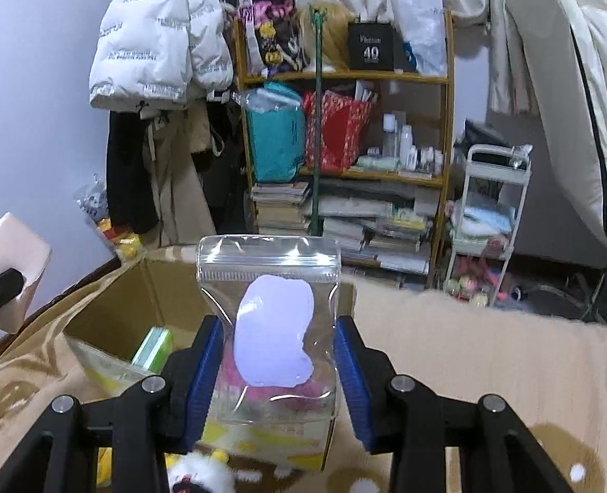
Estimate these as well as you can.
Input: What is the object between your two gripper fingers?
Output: It is a clear zip-top plastic bag with a pale lavender patch on it.
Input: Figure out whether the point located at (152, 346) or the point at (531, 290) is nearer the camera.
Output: The point located at (152, 346)
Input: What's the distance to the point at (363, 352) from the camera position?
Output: ~9.7 cm
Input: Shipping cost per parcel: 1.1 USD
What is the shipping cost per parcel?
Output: The shipping cost is 1.1 USD per parcel.
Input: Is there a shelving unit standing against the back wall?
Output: Yes, there is.
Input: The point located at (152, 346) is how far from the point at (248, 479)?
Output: ~15.9 cm
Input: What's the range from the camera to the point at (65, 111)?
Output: ~85.9 cm
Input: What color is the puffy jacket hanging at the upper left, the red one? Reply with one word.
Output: White
